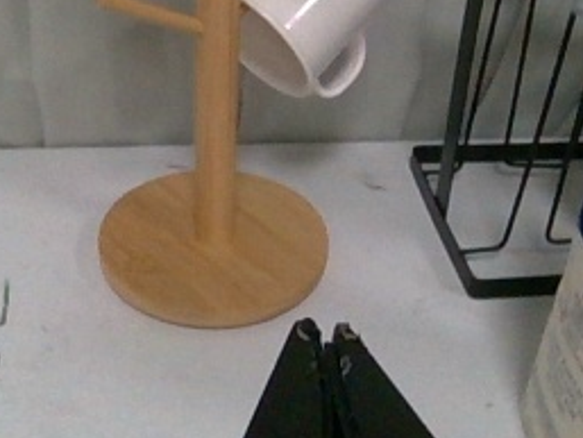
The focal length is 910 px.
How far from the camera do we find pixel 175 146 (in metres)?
0.59

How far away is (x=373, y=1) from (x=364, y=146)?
0.16m

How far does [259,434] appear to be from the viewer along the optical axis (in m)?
0.08

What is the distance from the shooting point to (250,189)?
53.1 cm

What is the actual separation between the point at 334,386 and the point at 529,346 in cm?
39.9

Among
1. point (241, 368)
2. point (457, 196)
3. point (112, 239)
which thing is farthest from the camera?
point (457, 196)

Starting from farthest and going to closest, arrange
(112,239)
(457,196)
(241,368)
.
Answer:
(457,196) > (112,239) > (241,368)

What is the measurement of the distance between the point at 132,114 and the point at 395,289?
0.644ft

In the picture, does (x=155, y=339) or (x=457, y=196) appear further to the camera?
(x=457, y=196)

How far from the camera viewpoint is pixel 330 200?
552 mm

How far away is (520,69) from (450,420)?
221 millimetres

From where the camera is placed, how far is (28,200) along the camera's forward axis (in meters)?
0.53

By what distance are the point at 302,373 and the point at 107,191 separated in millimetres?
468

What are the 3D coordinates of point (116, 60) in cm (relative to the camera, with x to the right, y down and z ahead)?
(-10.3, -9.4, 52.3)

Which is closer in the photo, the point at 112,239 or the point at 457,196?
the point at 112,239

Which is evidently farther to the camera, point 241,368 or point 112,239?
point 112,239

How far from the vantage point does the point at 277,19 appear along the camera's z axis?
0.42 m

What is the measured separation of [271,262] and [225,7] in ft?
0.47

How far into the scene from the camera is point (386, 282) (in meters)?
0.50

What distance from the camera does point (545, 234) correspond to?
52.9 cm

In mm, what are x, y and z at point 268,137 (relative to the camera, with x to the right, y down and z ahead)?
(-15, -54, 592)

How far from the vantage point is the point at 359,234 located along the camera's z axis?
0.53 metres

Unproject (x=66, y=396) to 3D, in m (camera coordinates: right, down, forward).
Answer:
(-0.104, 0.081, 0.418)
